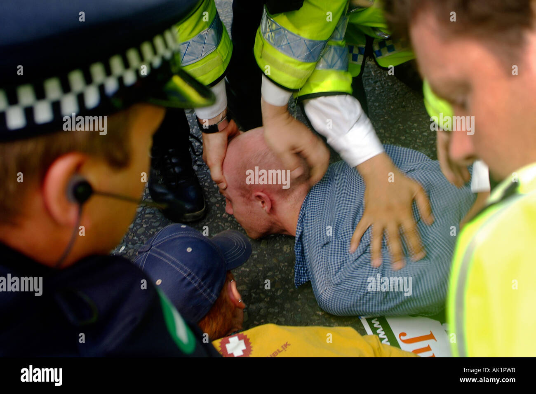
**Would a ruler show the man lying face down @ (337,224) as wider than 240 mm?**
yes

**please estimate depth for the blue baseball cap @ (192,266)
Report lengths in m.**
about 1.163 m

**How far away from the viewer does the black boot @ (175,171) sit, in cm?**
about 157.3 cm

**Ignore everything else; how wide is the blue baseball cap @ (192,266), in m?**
about 0.203 m

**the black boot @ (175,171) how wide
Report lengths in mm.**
about 122 mm

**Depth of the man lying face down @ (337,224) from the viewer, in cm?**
about 132.7 cm

